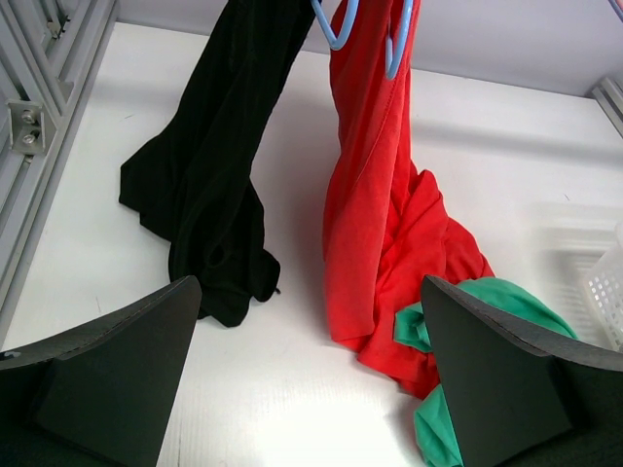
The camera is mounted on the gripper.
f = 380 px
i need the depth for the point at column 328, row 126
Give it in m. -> around 0.600 meters
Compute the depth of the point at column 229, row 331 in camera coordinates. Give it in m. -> around 0.408 meters
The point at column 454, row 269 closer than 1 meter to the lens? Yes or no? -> yes
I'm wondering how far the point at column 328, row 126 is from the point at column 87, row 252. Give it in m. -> around 0.380 meters
